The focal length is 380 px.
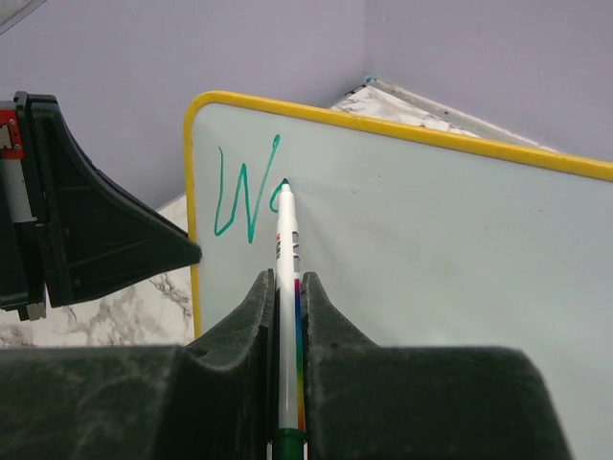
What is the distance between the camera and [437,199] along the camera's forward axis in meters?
0.16

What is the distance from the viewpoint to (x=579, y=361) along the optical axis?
6.16 inches

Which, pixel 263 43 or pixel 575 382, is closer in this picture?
pixel 575 382

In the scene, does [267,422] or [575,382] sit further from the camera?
[575,382]

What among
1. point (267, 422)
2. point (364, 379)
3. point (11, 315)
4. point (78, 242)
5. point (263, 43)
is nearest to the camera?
point (364, 379)

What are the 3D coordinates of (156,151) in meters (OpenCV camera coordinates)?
(-0.220, -0.116, 0.537)

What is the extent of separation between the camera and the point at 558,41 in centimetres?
45.2

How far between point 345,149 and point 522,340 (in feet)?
0.38

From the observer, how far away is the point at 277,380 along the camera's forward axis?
0.10 m

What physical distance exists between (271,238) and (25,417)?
0.603 feet

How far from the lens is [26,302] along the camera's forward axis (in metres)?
0.17

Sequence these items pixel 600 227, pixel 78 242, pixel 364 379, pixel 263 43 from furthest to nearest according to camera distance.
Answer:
pixel 263 43 → pixel 78 242 → pixel 600 227 → pixel 364 379

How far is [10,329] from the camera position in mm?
442

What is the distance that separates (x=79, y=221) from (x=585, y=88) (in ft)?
1.83

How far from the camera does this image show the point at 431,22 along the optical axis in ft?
1.86

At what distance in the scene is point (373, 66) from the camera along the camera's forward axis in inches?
28.00

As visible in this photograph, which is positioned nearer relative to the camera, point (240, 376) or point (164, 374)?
point (164, 374)

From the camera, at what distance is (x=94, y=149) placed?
479mm

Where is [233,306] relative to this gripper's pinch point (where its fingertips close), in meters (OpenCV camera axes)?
(-0.046, 0.030, 0.105)

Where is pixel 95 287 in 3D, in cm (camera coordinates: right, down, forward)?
(-11.8, 3.0, 20.5)

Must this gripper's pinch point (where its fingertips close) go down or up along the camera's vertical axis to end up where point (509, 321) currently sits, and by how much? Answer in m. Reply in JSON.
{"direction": "down", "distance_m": 0.020}

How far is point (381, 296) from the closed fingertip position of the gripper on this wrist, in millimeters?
62

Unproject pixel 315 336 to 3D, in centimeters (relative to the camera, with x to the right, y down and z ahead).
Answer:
(0.1, 2.4, 8.6)

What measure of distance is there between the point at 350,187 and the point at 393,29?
0.56 meters

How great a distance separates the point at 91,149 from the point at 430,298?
472mm

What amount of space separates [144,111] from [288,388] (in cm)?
49.4

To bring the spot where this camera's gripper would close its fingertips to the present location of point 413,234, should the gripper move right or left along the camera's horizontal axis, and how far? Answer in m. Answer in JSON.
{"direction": "right", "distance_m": 0.053}
